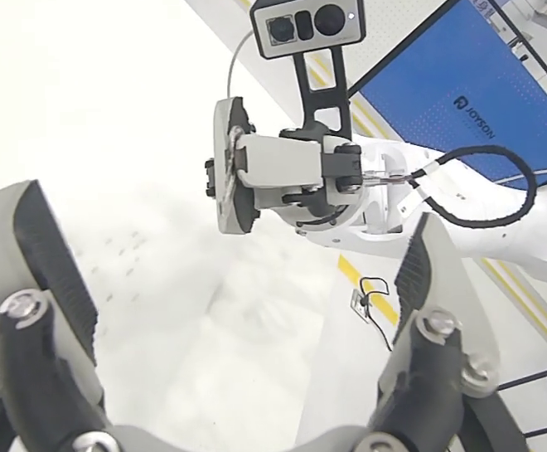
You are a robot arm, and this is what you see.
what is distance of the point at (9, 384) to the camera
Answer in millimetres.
68 millimetres
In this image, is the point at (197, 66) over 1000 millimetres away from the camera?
no
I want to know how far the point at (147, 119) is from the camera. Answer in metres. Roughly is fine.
0.43 metres
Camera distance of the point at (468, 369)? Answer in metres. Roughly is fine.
0.09 metres
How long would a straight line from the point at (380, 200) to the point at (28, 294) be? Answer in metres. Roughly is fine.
0.26 metres
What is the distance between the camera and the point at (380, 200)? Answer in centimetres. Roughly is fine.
30 centimetres
